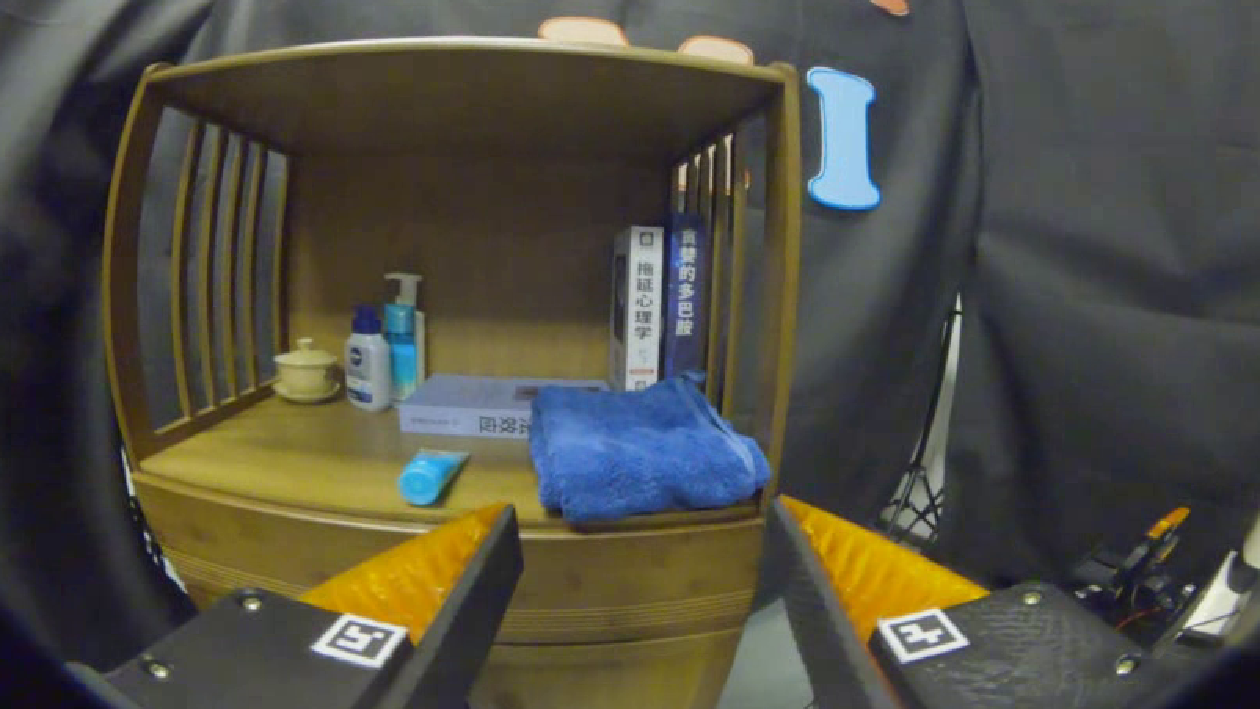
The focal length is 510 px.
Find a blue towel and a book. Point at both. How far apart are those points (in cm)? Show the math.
Blue towel: at (642, 454), depth ≈ 34.4 cm
Book: at (634, 250), depth ≈ 51.8 cm
Offset across the image ≈ 18.6 cm
Depth offset = 51.8 − 34.4 = 17.4 cm
Straight-line distance = √(offset across the image² + depth offset²) = √(18.6² + 17.4²) = 25.5 cm
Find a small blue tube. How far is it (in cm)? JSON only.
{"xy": [432, 469], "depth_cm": 34.4}
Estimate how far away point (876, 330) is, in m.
0.87
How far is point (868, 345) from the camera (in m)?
0.87
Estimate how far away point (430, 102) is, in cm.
41.8
